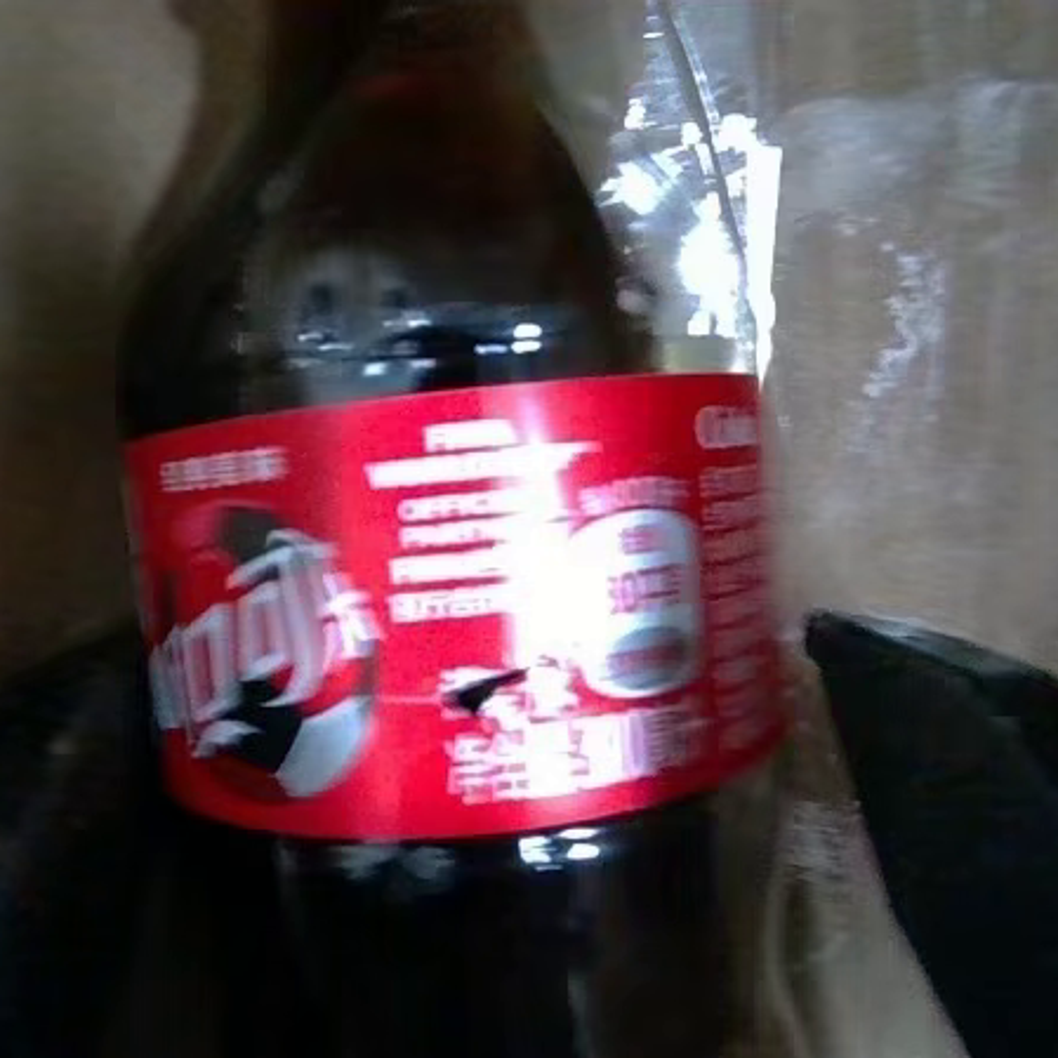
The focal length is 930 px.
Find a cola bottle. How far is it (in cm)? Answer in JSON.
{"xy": [455, 613], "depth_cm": 6.9}
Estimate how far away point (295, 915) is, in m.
0.075
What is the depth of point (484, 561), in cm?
6.9
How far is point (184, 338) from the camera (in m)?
0.079
